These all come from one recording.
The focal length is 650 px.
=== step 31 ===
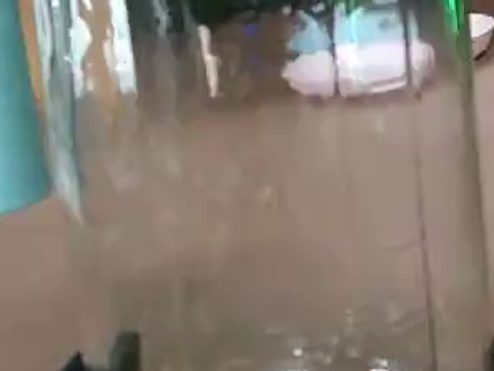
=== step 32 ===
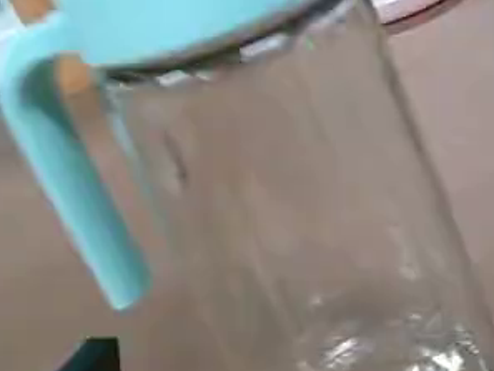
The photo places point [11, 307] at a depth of 40 cm.
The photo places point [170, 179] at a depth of 15 cm.
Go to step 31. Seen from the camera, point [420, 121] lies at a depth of 12 cm.
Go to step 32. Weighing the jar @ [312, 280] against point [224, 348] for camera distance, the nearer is the jar @ [312, 280].
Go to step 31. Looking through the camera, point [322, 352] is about 13 cm away.
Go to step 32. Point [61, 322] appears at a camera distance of 36 cm.
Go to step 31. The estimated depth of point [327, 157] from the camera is 12 cm.
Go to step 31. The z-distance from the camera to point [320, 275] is 13 cm.
